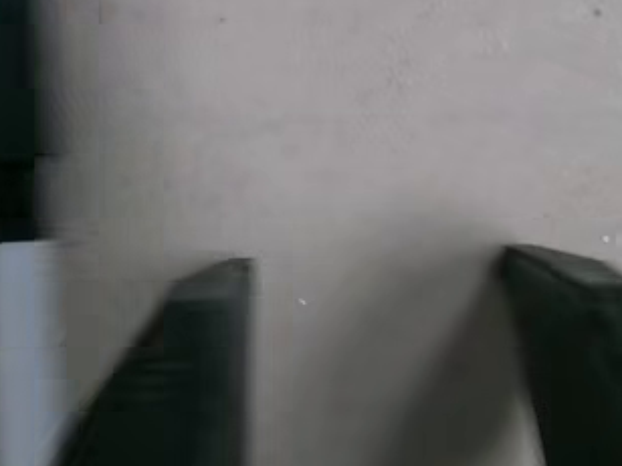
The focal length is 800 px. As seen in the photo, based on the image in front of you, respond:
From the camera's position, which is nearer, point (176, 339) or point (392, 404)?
point (176, 339)

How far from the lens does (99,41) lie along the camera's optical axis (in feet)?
0.35

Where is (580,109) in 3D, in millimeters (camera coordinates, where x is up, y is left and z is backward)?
(17, -38, -111)

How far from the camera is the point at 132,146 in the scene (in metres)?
0.11

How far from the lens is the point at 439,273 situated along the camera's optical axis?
11.0 cm

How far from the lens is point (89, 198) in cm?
10.7

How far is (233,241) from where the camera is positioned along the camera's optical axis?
10.9 cm

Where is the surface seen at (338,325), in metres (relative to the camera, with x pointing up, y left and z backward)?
(-0.012, -0.004, -0.109)

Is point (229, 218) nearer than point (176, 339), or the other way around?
point (176, 339)

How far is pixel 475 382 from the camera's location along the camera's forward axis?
0.11 meters

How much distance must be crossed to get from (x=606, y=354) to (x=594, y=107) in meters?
0.05

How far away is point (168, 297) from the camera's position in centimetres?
8.7

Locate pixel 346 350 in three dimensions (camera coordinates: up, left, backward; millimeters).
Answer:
(-16, -5, -109)

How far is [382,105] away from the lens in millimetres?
110

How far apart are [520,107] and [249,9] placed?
4.0 centimetres

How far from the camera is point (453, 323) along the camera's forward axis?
0.11 meters

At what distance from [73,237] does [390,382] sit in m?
0.05

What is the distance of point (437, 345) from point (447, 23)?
0.147 feet

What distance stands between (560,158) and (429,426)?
41mm

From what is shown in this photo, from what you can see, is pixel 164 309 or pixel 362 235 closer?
pixel 164 309

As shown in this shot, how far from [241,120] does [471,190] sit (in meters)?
0.03
